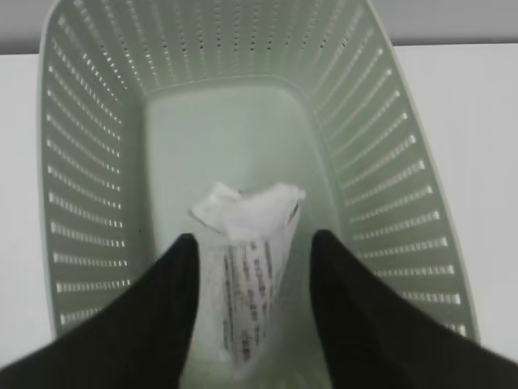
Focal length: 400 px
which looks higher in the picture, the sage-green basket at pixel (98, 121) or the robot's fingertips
the sage-green basket at pixel (98, 121)
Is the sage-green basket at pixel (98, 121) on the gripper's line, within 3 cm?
no
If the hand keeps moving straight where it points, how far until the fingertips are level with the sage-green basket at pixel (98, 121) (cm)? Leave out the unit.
9
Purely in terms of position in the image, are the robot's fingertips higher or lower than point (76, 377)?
higher
